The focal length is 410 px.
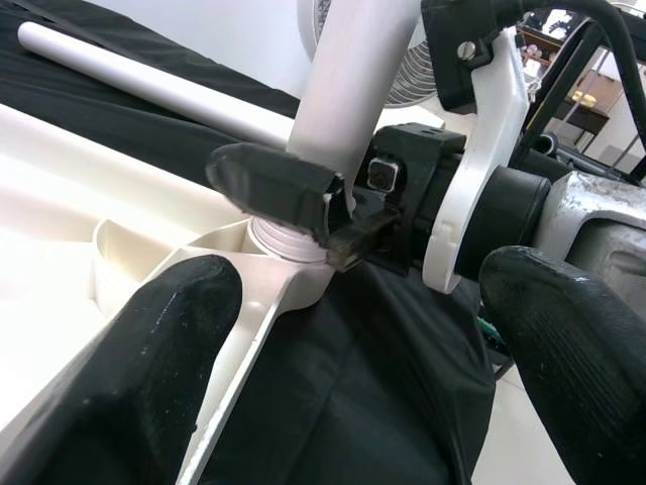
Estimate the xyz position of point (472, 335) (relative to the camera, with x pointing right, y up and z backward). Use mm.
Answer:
(90, -61, -257)

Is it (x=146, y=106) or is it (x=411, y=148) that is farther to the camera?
(x=146, y=106)

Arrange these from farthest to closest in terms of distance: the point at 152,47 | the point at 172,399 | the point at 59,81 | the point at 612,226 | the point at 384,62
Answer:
the point at 152,47
the point at 59,81
the point at 384,62
the point at 612,226
the point at 172,399

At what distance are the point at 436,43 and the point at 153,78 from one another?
0.28 m

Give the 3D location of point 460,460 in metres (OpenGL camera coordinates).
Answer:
(0.059, -0.098, -0.181)

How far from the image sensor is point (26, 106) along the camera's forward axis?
0.917ft

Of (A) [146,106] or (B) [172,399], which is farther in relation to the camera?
(A) [146,106]

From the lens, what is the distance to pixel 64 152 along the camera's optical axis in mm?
226

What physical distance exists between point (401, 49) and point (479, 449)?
186 millimetres

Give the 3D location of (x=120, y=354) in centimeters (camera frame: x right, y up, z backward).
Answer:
(-3.0, -1.7, -5.9)

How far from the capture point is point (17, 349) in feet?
0.51

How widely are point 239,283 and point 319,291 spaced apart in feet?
0.45

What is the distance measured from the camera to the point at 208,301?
3.19 inches

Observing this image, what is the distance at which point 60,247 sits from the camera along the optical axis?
19.7cm

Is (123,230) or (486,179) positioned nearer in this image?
(486,179)

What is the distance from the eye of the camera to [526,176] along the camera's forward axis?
5.71 inches

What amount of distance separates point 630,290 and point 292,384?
0.441ft

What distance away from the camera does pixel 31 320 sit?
0.542 feet

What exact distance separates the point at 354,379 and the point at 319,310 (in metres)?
0.05

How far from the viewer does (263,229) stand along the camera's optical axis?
0.697 feet

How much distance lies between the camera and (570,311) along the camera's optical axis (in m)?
0.07

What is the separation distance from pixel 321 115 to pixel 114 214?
5.06 inches

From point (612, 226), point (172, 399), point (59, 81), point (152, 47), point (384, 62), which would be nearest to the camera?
point (172, 399)
